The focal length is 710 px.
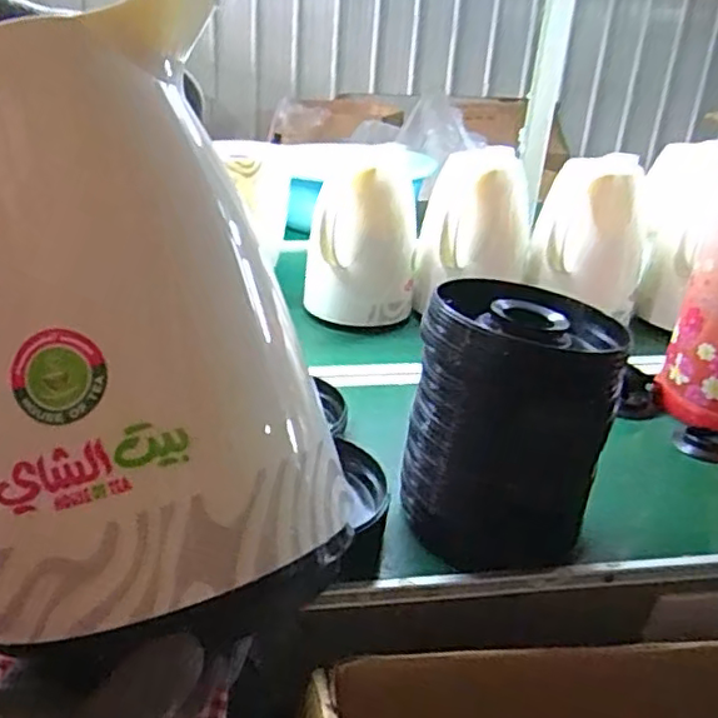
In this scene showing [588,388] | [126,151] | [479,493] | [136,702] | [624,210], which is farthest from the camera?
[624,210]

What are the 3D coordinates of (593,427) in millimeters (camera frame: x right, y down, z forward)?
(172, 51, 559)

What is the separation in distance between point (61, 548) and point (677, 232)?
1.178m

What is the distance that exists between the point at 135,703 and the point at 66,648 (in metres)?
0.029

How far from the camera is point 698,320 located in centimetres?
85.3

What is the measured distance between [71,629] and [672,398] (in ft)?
2.666

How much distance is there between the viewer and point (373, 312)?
1.030 meters

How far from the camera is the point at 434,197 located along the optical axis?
3.678 feet

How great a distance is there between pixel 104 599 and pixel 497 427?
0.410 m

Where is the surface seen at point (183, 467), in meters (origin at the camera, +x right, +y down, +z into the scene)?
(-0.059, 0.036, 0.232)

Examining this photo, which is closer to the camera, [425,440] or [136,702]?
[136,702]

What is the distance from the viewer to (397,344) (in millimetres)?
1001

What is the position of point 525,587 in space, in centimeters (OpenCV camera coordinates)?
(13.4, 18.9, 61.4)

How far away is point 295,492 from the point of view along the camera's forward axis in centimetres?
25.8

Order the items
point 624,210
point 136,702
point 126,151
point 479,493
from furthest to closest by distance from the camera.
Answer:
1. point 624,210
2. point 479,493
3. point 126,151
4. point 136,702

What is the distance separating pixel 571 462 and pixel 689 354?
0.365m

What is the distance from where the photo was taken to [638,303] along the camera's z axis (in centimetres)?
117.9

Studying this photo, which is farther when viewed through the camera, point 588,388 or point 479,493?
point 479,493

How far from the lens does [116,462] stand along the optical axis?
22.4 centimetres

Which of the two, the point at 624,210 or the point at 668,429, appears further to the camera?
the point at 624,210

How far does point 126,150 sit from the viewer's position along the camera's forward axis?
281mm

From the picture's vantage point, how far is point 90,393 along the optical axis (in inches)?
8.83

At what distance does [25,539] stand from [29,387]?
5.1cm
